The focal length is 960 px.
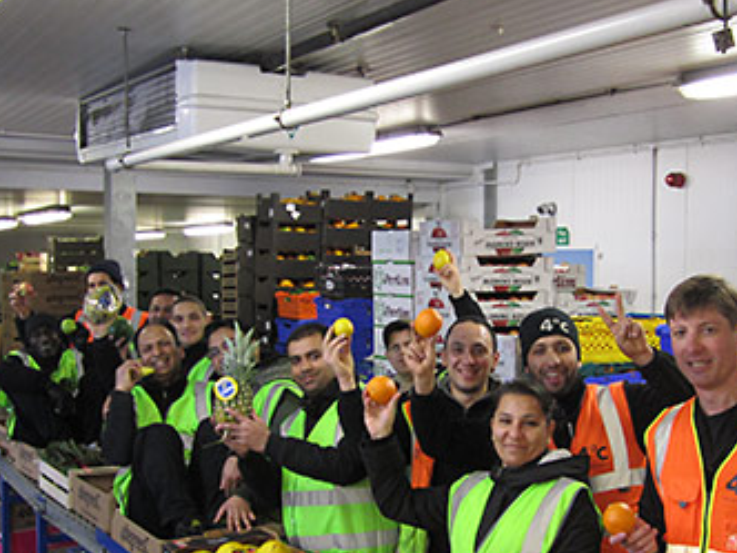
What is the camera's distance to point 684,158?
11.4 metres

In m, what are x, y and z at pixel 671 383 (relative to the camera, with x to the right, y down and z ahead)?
(1.16, 0.41, 3.57)

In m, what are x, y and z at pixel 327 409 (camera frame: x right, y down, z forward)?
(-0.17, 0.55, 3.96)

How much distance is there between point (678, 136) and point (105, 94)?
271 inches

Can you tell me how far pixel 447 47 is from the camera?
247 inches

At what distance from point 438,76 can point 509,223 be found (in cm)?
285

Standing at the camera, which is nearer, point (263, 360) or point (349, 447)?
point (349, 447)

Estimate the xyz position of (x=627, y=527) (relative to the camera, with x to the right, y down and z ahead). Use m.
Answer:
(0.69, 0.67, 2.46)

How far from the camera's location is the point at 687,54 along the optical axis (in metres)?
6.60

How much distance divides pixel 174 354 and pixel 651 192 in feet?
27.2

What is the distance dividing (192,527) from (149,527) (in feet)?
0.93

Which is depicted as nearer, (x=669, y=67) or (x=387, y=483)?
(x=387, y=483)

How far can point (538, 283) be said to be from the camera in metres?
6.55

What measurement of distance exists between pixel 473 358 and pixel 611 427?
22.8 inches

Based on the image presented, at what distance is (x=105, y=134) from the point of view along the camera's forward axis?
6.98 metres

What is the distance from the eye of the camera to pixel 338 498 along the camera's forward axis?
150 inches

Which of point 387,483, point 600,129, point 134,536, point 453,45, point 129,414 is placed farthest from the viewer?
point 600,129

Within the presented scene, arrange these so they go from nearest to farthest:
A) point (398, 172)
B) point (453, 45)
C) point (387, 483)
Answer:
1. point (387, 483)
2. point (453, 45)
3. point (398, 172)

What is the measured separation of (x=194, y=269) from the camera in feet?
45.5

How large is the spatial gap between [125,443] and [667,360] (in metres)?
2.69

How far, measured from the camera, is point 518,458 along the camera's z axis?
115 inches

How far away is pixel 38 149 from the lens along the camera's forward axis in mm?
10269

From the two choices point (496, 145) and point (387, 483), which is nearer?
point (387, 483)
